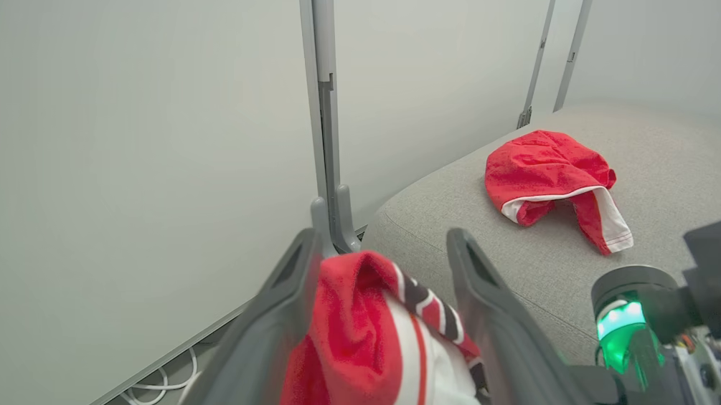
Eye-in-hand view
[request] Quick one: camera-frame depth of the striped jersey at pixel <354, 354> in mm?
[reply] 100
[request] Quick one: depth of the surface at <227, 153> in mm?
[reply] 619
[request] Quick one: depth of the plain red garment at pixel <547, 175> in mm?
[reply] 471
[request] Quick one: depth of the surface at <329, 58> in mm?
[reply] 697
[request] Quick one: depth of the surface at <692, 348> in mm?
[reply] 110
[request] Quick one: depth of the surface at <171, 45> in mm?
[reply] 504
